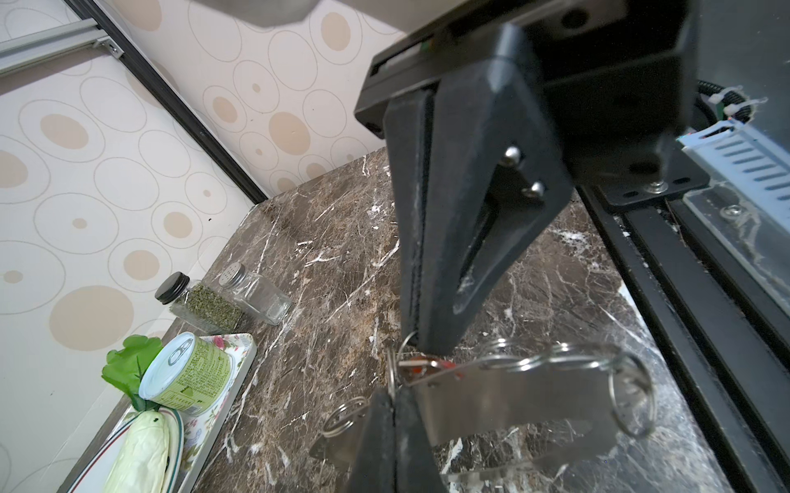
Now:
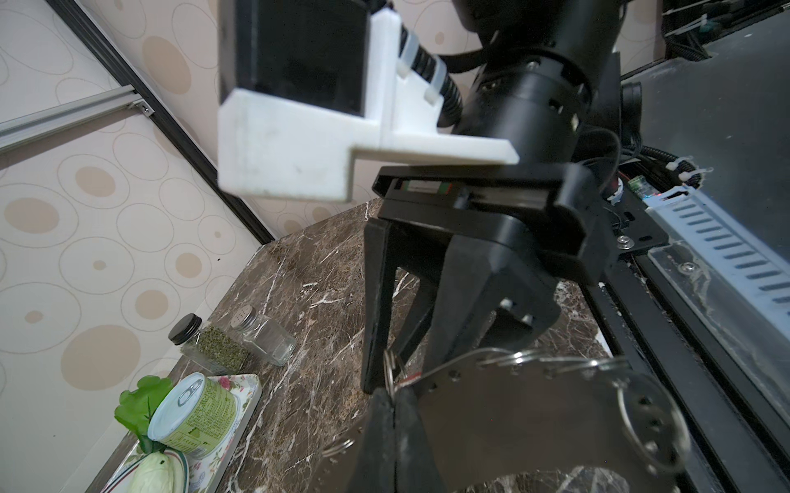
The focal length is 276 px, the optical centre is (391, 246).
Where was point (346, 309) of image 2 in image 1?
[342, 267]
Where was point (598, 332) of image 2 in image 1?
[621, 284]
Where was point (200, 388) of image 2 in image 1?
[191, 347]
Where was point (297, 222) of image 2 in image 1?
[290, 180]
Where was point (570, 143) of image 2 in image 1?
moved
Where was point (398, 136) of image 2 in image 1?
moved
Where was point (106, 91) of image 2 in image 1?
[64, 25]
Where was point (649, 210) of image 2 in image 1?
[687, 149]
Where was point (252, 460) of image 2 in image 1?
[247, 418]
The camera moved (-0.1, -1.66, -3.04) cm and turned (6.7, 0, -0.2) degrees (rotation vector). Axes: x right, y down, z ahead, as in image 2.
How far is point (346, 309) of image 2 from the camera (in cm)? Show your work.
Same point in image 1: (342, 267)
Lens distortion: small
With the camera's turn undone = (342, 267) rotated by (-6.7, 0, 0.2) degrees = (341, 300)
Shift in y = 300 - 309 = -9 px, too small to triangulate
Depth by eye ≈ 41.9 cm
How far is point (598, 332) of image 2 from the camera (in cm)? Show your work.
Same point in image 1: (621, 284)
Lens distortion: small
With the camera's turn undone = (621, 284) rotated by (-6.7, 0, 0.2) degrees = (626, 318)
Shift in x = 626 - 598 = 28 px
Pixels from centre = 626 - 391 = 235 px
Depth = (focal length * move right - pixels from centre * move ahead) / shift = (276 * (-0.1) - 235 * (-3.04)) / 28 = (-27.6 - (-714.4)) / 28 = 686.8 / 28 = 24.5 cm
